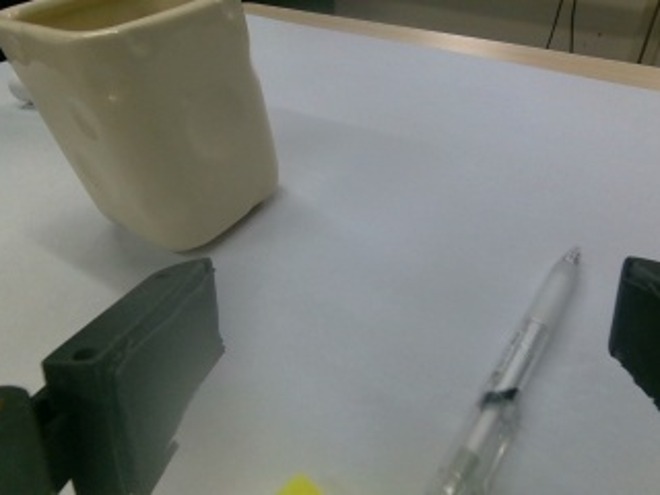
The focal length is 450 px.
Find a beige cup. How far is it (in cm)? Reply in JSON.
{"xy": [133, 69], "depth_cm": 16.1}
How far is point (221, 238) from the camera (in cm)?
23.5
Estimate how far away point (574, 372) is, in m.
0.165
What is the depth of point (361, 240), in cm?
22.7
